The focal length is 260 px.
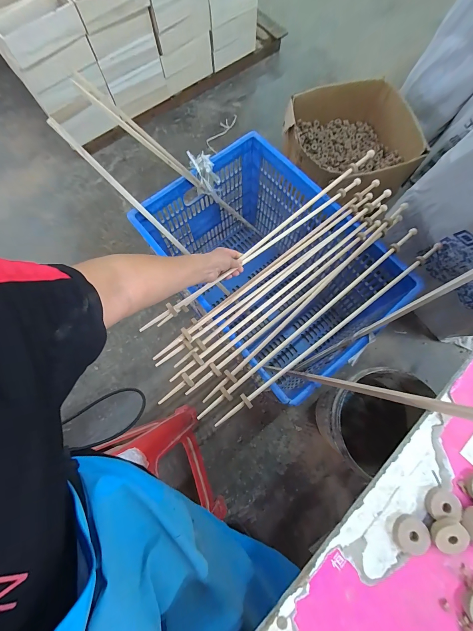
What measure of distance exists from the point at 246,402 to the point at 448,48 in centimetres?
127.7

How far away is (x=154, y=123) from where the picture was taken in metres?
1.32

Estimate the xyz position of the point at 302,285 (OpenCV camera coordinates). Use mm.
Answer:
(162, -72, 642)

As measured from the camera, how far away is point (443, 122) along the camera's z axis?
0.99m

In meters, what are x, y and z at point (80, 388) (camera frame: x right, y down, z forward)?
(-0.563, 0.266, 0.954)

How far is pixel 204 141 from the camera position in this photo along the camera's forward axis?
50.03 inches

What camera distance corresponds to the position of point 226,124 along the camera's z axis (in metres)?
1.26

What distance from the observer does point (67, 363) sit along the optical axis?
0.25 m

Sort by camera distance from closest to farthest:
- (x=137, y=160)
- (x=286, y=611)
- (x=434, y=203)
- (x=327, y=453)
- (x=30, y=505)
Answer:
(x=30, y=505) < (x=286, y=611) < (x=434, y=203) < (x=327, y=453) < (x=137, y=160)

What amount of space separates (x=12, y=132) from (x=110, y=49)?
757mm

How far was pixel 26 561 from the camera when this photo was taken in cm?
17.6

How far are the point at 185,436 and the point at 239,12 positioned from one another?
1.62 m

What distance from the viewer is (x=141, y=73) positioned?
3.525 ft

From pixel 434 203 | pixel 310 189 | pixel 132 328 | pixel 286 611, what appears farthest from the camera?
pixel 132 328

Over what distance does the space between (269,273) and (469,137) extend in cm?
46.3

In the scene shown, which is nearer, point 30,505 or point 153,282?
point 30,505

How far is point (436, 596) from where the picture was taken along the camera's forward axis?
0.28 metres

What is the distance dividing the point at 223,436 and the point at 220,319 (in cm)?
50.0

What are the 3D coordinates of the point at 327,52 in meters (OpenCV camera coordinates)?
(0.451, -1.300, 1.314)

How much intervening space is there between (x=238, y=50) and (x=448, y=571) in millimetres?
1754

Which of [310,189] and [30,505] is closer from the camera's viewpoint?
[30,505]

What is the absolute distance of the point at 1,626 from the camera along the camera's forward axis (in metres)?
0.16
